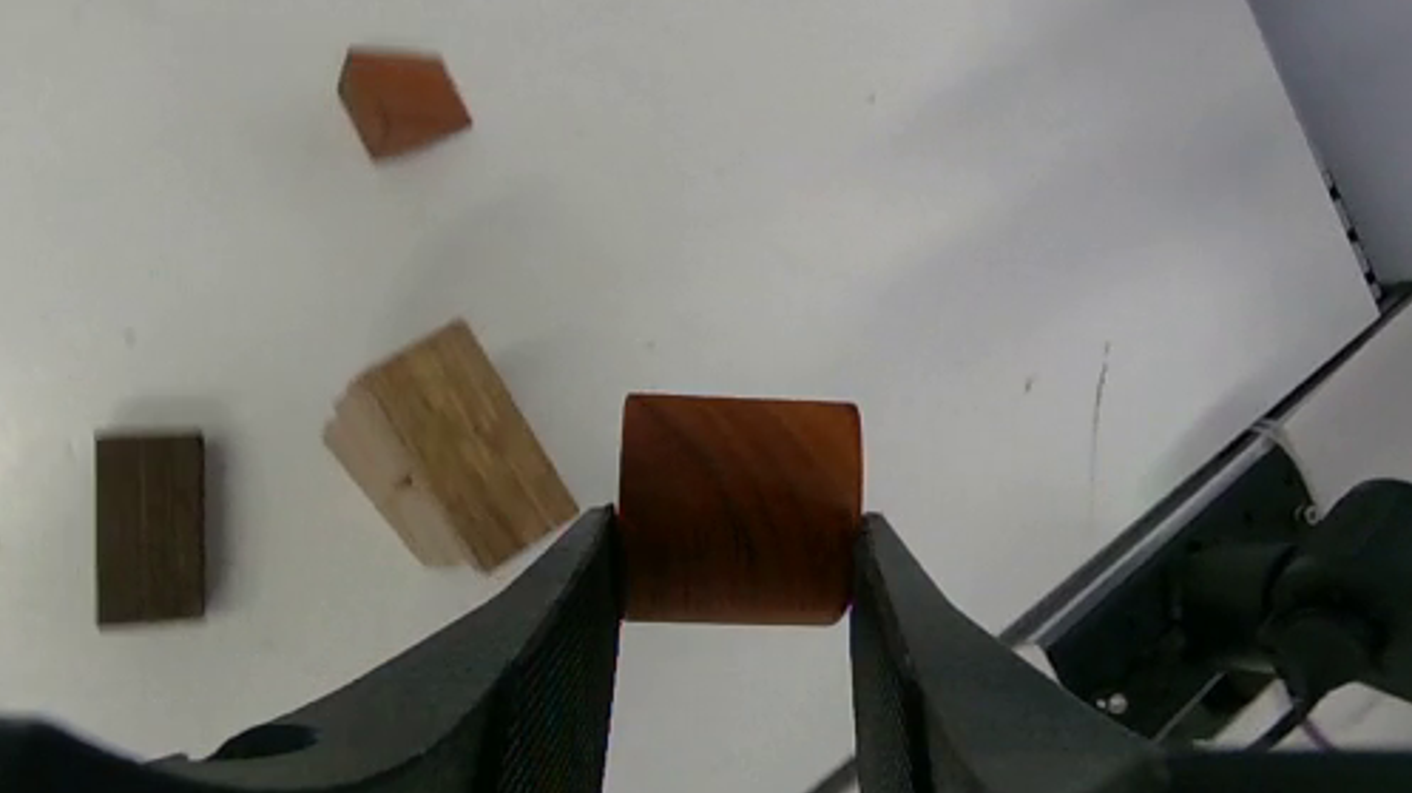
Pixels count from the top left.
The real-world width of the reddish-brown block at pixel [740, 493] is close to 3.0 centimetres.
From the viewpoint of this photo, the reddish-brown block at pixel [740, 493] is 13.8 centimetres away.
